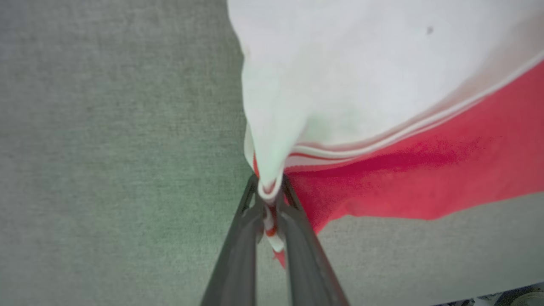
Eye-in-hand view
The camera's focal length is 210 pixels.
| the surface at x=137, y=272 depth from viewpoint | 12 cm. |
| distance from camera to the surface at x=171, y=168 | 10 cm. |
| the surface at x=199, y=195 range from camera | 11 cm. |
| the surface at x=172, y=162 depth value | 10 cm. |
| distant one of the surface at x=108, y=18, the surface at x=159, y=188 | The surface at x=159, y=188. |
